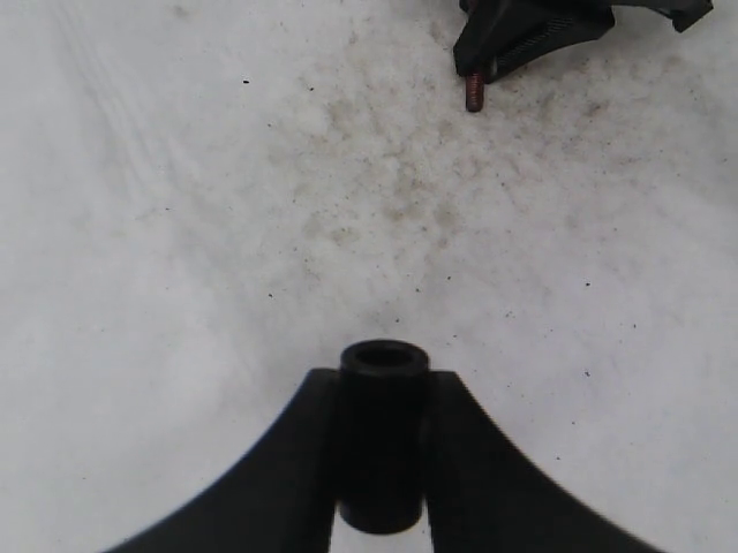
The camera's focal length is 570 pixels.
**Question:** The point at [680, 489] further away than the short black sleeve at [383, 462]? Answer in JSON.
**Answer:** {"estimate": true}

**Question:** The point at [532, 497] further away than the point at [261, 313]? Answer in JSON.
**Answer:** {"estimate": false}

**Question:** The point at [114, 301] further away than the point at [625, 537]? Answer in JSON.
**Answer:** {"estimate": true}

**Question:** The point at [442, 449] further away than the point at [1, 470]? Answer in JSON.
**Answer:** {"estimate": false}

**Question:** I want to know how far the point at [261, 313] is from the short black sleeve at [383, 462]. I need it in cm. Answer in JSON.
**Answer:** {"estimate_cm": 17.2}

